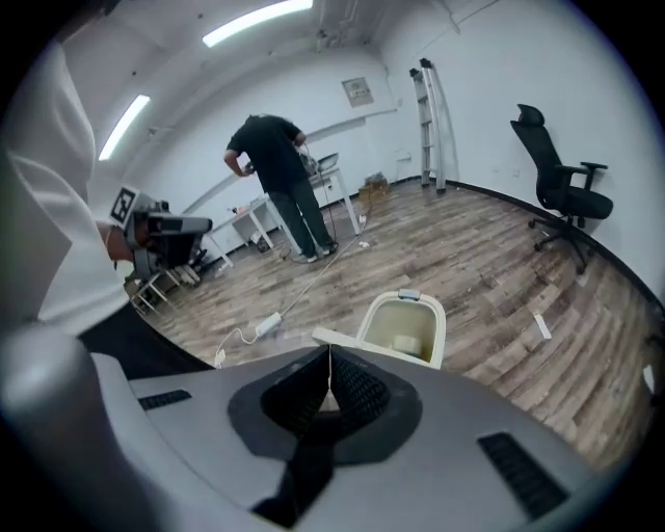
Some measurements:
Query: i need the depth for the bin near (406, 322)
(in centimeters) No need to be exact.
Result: 53 centimeters
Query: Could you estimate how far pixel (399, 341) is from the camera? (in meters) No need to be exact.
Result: 0.59 meters
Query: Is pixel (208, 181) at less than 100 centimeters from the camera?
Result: no
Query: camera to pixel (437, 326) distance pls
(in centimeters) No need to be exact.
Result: 34 centimeters
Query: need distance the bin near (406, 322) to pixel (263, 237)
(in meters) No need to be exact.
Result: 2.41 meters
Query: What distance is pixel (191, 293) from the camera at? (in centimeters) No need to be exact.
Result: 253 centimeters
